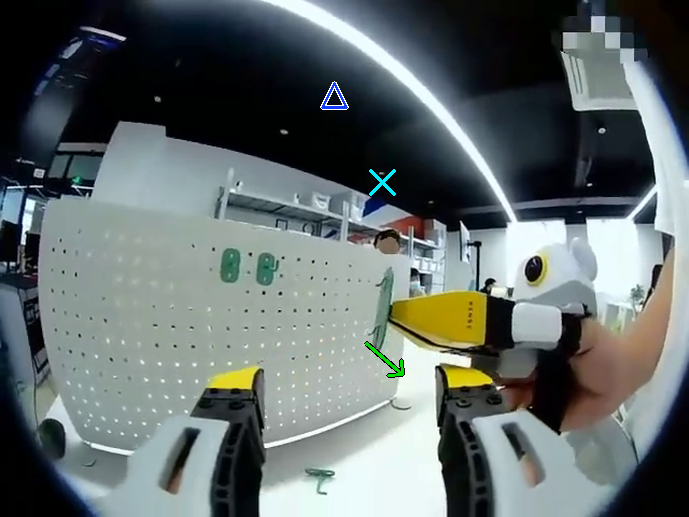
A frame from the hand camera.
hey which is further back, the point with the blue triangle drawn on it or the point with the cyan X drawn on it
The point with the cyan X drawn on it

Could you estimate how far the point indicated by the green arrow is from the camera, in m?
0.7m

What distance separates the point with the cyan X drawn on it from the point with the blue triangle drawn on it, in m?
1.9m

